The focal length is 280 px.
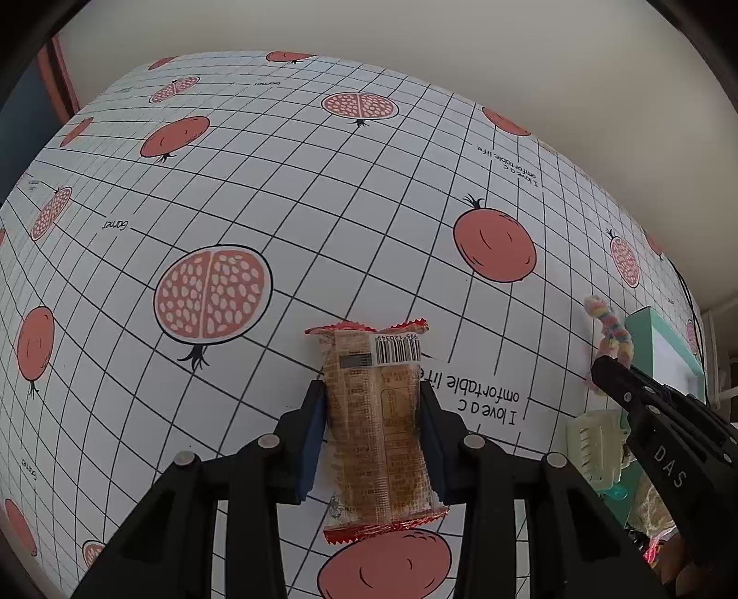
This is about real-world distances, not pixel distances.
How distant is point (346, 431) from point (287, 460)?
34 millimetres

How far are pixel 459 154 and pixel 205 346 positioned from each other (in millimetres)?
232

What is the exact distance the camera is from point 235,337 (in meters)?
0.13

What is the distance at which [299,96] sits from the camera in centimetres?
20.4

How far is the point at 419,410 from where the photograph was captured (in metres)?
0.10

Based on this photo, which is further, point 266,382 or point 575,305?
point 575,305

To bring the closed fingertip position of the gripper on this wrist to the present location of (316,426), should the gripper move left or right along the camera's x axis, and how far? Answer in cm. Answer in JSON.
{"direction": "left", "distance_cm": 1.7}

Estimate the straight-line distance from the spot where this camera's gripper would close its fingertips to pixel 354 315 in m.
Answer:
0.04

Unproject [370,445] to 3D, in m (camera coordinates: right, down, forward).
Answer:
(0.001, 0.049, 0.100)

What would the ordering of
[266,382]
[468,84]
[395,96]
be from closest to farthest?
[266,382] < [395,96] < [468,84]

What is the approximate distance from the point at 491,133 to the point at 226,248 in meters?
0.27

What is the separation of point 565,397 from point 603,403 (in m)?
0.05

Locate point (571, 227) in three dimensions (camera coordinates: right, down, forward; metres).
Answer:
(0.185, -0.081, 0.200)

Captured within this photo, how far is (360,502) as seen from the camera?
0.09 m

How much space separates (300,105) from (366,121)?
0.211 ft

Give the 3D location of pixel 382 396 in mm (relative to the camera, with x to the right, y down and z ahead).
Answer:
(5, 30, 103)

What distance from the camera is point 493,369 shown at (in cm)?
14.4

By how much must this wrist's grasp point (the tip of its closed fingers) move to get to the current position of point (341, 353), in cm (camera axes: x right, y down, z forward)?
(-1.0, -2.1, -2.5)

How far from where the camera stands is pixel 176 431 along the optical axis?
0.11 meters

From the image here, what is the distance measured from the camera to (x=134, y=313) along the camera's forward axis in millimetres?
122

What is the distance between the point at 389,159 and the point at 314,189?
63 millimetres

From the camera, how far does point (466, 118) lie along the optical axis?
0.23 metres

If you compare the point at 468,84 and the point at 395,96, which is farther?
the point at 468,84

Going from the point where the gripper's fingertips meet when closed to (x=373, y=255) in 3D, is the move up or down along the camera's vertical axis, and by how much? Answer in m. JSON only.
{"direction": "up", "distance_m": 0.069}

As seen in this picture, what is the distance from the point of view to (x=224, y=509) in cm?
9.9

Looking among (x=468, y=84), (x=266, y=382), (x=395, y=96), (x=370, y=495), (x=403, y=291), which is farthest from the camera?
(x=468, y=84)

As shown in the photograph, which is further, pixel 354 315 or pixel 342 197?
pixel 342 197
